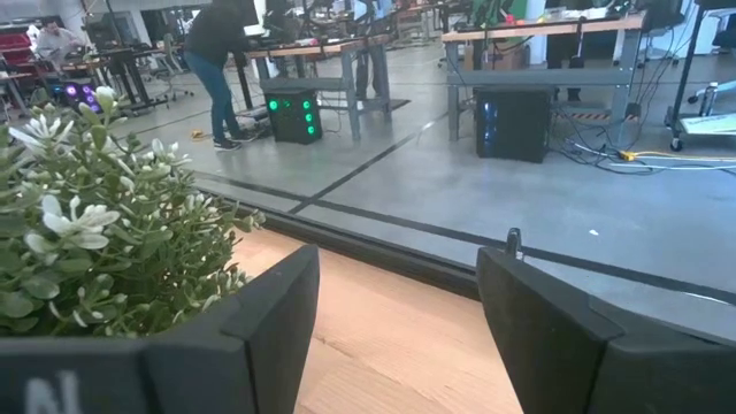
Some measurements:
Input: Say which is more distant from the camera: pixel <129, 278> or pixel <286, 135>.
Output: Looks like pixel <286, 135>.
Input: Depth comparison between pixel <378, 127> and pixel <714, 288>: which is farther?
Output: Pixel <378, 127>, by depth.
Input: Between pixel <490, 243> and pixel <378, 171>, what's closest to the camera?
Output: Pixel <490, 243>, it seems.
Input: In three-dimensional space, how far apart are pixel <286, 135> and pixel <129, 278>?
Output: Around 3.46 metres, point to point.
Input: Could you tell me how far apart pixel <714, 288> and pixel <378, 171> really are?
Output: That's roughly 1.89 metres.
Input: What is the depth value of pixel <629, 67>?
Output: 2.29 metres.
